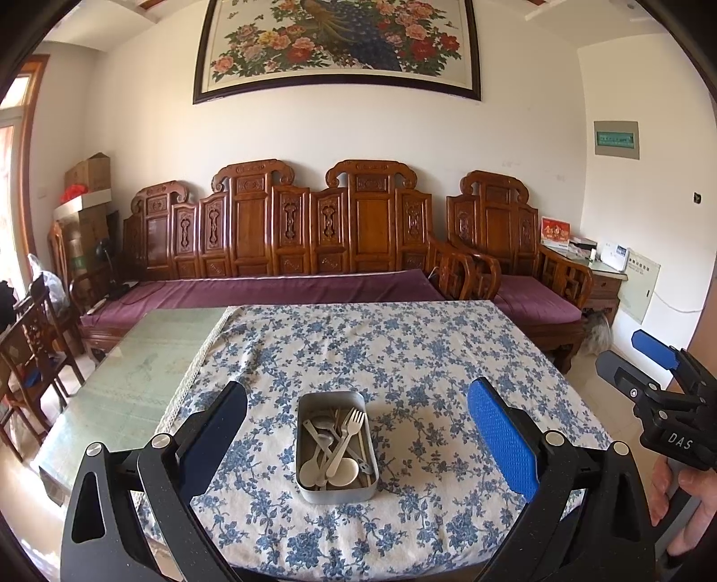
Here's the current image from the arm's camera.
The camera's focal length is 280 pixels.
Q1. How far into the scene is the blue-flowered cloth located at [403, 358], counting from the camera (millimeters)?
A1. 689 millimeters

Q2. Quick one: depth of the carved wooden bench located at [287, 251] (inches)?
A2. 60 inches

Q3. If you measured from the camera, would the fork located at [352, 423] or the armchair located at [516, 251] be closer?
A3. the fork

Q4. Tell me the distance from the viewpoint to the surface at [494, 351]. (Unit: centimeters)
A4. 71 centimeters

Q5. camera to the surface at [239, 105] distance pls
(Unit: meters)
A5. 1.23 meters

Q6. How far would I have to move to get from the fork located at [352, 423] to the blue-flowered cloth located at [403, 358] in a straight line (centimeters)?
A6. 26 centimeters

